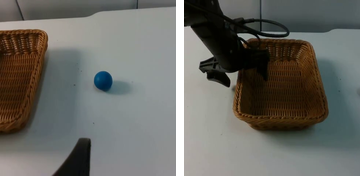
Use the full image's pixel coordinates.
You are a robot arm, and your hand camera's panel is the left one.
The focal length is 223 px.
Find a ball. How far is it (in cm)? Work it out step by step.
Location: (103, 81)
Opposite edges: (103, 71), (103, 91)
Apparent size = 91 − 71 = 20 px
Actual size ≈ 4.3 cm
Depth = focal length × actual size / apparent size = 223 × 4.3 / 20 = 47.9 cm
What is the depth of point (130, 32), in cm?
62.6
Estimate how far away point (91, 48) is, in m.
0.593
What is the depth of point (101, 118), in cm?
44.3
